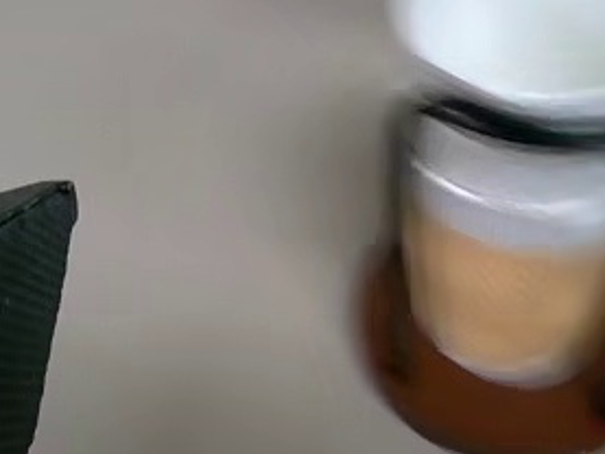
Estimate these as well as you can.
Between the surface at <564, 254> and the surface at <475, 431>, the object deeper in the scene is the surface at <475, 431>.
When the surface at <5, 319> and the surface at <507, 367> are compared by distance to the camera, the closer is the surface at <5, 319>.
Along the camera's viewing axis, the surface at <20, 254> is 8 cm out.
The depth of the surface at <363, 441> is 28 cm.
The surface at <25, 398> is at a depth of 9 cm.
